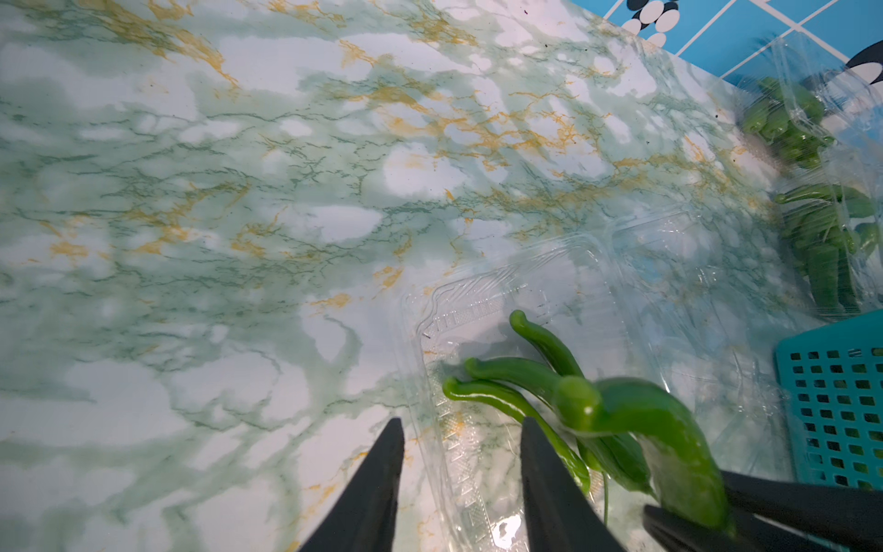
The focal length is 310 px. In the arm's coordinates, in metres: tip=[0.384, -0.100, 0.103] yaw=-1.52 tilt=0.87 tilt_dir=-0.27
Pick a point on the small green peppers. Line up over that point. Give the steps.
Small green peppers: at (501, 396)
Spot straight below the gripper: (399, 408)
Error right in the picture: about 0.058 m
Error up in the picture: about 0.006 m
Picture right, in the arm's axes = (cos(yaw), sin(yaw)) = (cos(-1.52), sin(-1.52)) = (0.051, -0.999)
Picture up, in the arm's axes = (-sin(yaw), cos(yaw)) = (0.999, 0.051)
Move = error right * picture right + error up * picture up = 0.058 * (0.051, -0.999) + 0.006 * (0.999, 0.051) = (0.009, -0.058) m
New position = tip + move = (0.384, -0.100) + (0.009, -0.058) = (0.393, -0.158) m
Length of the move = sqrt(0.009^2 + (-0.058)^2) = 0.059 m
Lined up to begin with (within 0.02 m)? 0.059 >= 0.02, so no
